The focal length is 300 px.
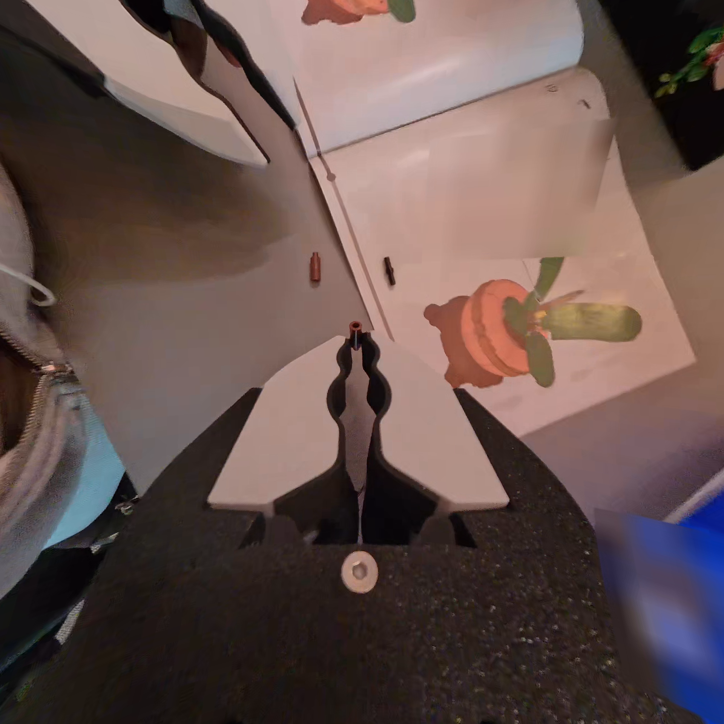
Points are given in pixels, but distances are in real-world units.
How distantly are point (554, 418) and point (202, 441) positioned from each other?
0.18 m

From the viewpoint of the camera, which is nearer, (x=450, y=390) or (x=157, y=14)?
(x=450, y=390)

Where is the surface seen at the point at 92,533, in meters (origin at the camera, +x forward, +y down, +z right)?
(0.291, 0.164, -0.258)

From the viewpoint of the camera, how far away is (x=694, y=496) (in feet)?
0.59

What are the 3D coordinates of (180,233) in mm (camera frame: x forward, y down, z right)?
(173, -73, -103)

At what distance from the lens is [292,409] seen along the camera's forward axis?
0.283 ft

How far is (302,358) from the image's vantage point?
0.11 metres

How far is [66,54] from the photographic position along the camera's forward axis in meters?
0.10

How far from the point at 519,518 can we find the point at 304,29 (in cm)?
26.5

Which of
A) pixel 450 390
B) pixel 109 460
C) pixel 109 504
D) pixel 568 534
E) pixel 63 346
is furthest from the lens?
pixel 109 504

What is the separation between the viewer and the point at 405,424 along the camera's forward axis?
8.2 centimetres

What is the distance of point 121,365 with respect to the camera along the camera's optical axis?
0.17 metres

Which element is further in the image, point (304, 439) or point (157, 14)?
point (157, 14)

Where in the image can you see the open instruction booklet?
(450, 203)

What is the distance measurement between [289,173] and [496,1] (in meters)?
0.16

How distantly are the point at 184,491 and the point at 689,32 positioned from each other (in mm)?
309

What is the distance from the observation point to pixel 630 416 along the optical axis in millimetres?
182

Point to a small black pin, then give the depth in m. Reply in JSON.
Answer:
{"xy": [389, 271], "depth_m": 0.173}

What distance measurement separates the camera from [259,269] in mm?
174
